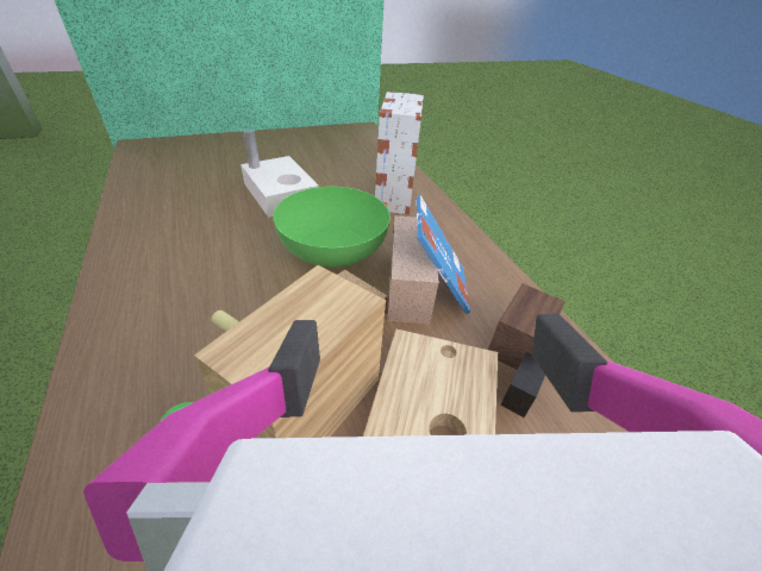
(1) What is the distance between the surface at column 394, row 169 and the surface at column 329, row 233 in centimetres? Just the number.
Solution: 14.0
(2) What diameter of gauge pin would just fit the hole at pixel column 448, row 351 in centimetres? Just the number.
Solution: 1.7
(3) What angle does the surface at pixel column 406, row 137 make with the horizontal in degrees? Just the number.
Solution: 90
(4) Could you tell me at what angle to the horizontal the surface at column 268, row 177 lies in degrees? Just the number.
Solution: 0
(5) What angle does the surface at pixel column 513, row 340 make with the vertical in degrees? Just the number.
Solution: 0
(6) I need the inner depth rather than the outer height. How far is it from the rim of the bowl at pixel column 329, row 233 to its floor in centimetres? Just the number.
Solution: 5.3
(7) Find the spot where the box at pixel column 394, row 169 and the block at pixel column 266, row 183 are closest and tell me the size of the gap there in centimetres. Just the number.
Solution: 9.2
